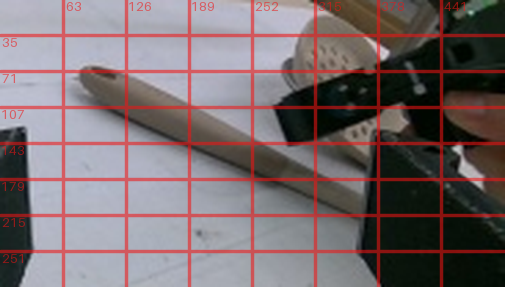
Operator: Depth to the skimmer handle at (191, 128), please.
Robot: 12.2 inches
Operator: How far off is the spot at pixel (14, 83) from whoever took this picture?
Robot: 11.2 inches
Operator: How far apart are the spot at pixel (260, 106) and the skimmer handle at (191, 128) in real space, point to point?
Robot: 4.3 inches
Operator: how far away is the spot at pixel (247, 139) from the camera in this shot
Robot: 12.6 inches
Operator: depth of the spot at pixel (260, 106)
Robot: 16.1 inches
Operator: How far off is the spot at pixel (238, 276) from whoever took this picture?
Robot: 9.7 inches
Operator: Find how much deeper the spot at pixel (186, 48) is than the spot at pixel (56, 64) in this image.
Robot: 4.5 inches
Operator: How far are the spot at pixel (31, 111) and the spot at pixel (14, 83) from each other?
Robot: 0.9 inches
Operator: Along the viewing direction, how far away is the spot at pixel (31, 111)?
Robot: 10.7 inches
